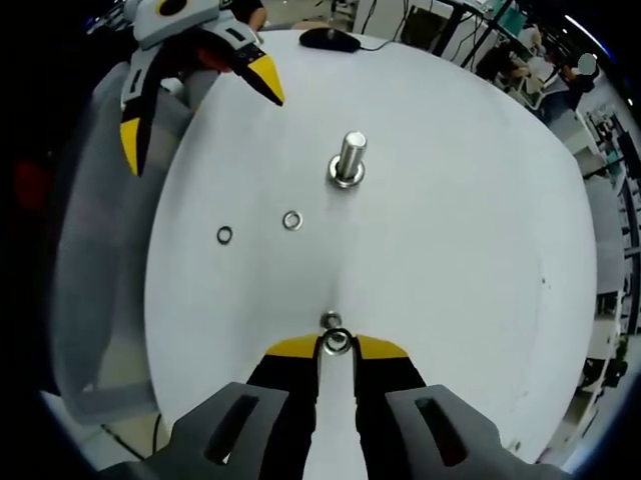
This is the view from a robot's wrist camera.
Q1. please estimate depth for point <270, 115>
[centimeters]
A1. 22.1 centimeters

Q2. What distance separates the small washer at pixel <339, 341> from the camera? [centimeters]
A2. 12.6 centimeters

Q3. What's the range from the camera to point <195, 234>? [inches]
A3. 7.6 inches

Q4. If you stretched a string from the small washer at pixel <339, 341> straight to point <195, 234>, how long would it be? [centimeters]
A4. 17.7 centimeters

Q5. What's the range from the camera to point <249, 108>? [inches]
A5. 8.8 inches

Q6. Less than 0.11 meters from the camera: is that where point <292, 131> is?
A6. Nope

